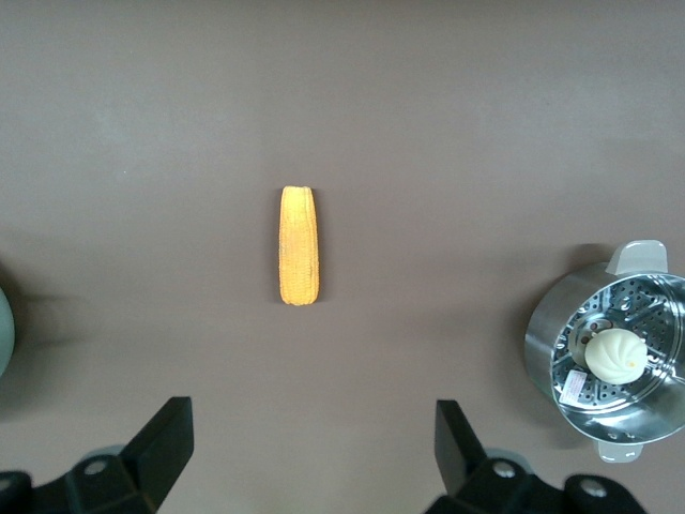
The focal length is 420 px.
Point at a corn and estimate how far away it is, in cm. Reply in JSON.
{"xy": [298, 243], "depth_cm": 51.9}
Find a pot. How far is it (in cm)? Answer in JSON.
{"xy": [628, 297], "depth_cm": 58.8}
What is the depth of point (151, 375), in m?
0.588
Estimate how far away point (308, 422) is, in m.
0.610
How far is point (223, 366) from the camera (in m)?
0.590
